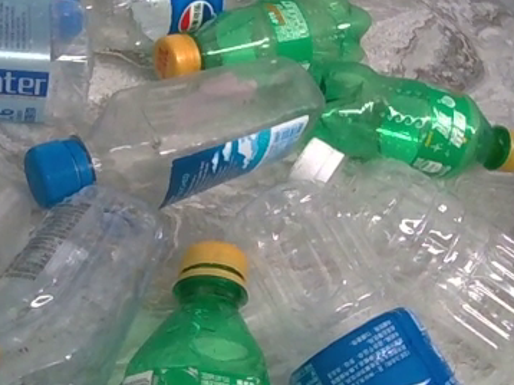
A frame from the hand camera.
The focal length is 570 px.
Q: Explaining to a person looking back at the camera: is the white cap at (318, 164) on their right or left relative to the green plastic bottle at (422, 125)?
A: right
Q: If the green plastic bottle at (422, 125) were knocked directly away from the white cap at (318, 164), would it slide toward the left or right edge of the picture?
A: right
